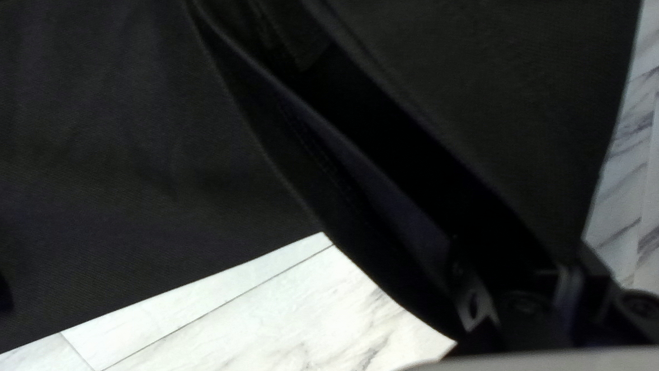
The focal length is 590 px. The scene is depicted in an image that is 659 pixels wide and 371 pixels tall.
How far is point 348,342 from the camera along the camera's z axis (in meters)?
0.31

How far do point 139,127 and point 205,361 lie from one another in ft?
0.42

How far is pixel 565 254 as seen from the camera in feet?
0.42

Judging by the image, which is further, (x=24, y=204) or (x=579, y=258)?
(x=24, y=204)

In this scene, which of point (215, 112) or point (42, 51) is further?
point (215, 112)

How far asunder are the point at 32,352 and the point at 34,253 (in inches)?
2.00

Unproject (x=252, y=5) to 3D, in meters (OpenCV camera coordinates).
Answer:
(-0.022, -0.050, 0.166)

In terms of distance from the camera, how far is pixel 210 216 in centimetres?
22.8

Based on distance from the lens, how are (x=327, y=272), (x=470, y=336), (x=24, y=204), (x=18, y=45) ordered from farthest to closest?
1. (x=327, y=272)
2. (x=24, y=204)
3. (x=18, y=45)
4. (x=470, y=336)

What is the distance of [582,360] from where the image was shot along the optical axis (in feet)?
0.27

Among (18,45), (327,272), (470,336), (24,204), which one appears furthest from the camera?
(327,272)

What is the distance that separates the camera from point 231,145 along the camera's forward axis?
8.58 inches

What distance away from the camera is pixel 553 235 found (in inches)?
5.24

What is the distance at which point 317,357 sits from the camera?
1.013 feet

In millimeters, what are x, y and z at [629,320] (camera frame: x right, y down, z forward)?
(55, 25, 114)

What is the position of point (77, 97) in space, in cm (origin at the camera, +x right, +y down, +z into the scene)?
(-8.1, -2.8, 18.4)

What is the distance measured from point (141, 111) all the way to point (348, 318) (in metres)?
0.16

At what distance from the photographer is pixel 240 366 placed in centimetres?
28.6

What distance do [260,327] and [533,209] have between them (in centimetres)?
17.1

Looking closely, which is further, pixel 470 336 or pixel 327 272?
pixel 327 272

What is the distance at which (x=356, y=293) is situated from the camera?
11.71 inches

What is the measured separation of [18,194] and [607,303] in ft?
0.57

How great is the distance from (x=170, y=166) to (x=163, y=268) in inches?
1.82
